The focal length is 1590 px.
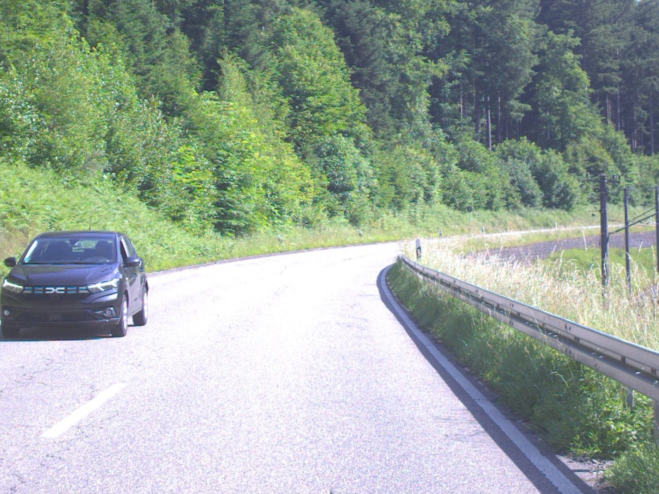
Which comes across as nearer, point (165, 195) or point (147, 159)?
point (147, 159)

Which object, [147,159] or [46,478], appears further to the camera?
[147,159]

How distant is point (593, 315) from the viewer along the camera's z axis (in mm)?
13329

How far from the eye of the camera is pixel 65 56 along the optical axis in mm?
62785

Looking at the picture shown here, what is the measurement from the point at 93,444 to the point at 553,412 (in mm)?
3596

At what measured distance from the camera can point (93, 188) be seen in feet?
176

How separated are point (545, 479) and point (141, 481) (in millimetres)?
2536

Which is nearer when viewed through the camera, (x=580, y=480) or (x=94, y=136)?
(x=580, y=480)

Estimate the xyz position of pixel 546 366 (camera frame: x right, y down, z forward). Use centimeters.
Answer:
(187, 102, 1369)

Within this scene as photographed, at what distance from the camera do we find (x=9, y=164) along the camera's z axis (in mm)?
39341

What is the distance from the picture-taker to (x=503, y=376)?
1566 centimetres

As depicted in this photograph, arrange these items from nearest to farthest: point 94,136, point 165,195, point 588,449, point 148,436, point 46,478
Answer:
point 46,478
point 588,449
point 148,436
point 94,136
point 165,195

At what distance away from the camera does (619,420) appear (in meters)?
11.1

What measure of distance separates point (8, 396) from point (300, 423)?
3.27 metres

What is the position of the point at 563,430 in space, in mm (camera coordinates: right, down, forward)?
(1684, 1314, 11473)

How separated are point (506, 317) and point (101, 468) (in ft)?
33.9

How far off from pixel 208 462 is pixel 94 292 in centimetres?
1264

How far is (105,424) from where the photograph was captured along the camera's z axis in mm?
12393

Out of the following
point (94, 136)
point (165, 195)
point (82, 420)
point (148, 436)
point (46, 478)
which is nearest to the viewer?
point (46, 478)

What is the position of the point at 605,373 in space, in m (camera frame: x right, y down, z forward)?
(2.27, 1.04, 13.11)

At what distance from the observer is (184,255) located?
5601 cm

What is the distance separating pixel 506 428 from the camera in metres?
12.5

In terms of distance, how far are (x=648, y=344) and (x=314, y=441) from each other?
2.59m
